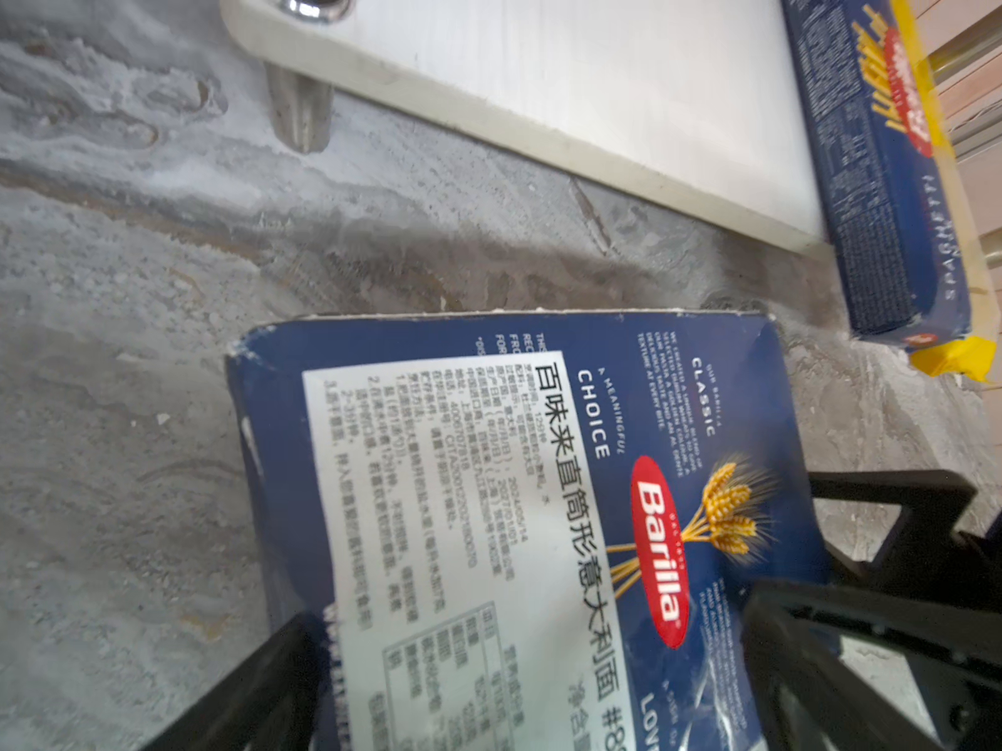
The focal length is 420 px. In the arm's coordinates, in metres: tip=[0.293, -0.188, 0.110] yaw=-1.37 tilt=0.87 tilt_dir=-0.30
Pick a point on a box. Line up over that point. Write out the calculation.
Box: at (533, 519)
Where the gripper would land: (537, 621)
Error right in the picture ≈ -0.001 m
Error up in the picture ≈ 0.021 m
Picture right, in the arm's axes = (cos(yaw), sin(yaw)) = (cos(-1.37), sin(-1.37)) = (0.199, -0.980)
Picture up, in the arm's axes = (-sin(yaw), cos(yaw)) = (0.980, 0.199)
Move = error right · picture right + error up · picture up = -0.001 · (0.199, -0.980) + 0.021 · (0.980, 0.199) = (0.020, 0.005) m
New position = tip + move = (0.293, -0.188) + (0.020, 0.005) = (0.313, -0.183) m
Distance to move = √(0.020² + 0.005²) = 0.021 m
Lined up before the move (within 0.02 m)? 0.021 ≥ 0.02, so no
